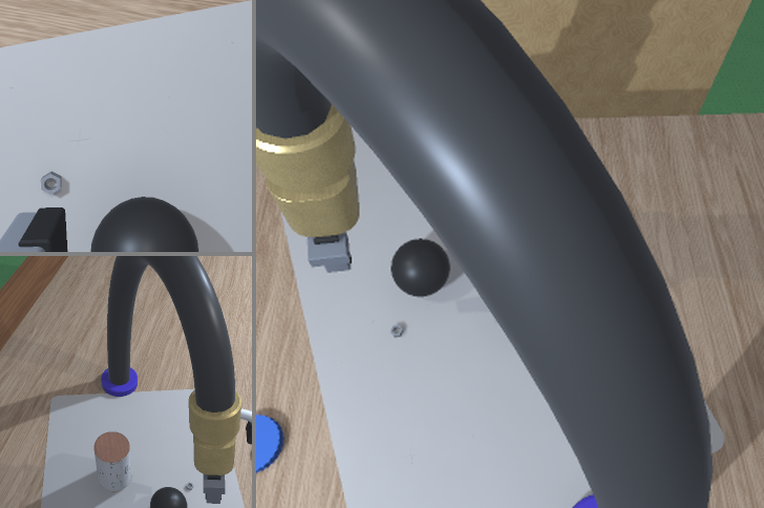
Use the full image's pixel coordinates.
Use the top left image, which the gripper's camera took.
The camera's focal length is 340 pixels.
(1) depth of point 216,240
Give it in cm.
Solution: 27.0 cm
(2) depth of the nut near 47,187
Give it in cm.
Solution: 25.2 cm
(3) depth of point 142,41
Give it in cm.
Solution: 24.5 cm
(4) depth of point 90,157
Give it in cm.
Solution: 25.4 cm
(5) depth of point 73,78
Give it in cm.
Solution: 24.6 cm
